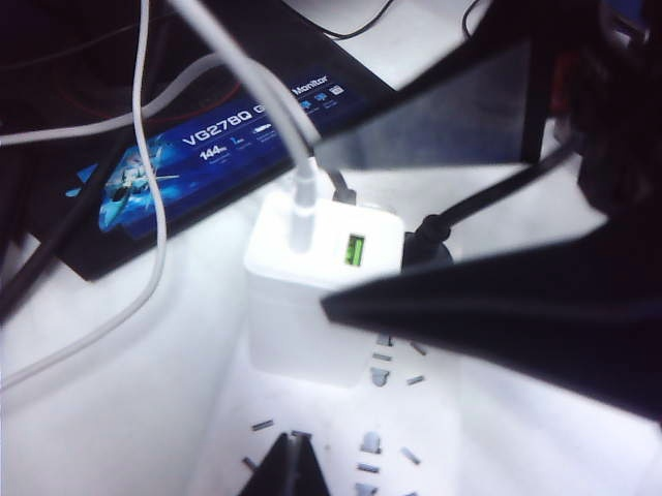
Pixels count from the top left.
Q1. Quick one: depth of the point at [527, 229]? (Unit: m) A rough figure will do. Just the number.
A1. 0.28

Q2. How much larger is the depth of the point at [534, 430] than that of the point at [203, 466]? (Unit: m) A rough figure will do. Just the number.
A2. 0.03

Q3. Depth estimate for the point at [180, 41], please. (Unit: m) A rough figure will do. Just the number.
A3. 0.31

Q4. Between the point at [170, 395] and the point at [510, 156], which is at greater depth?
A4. point at [170, 395]

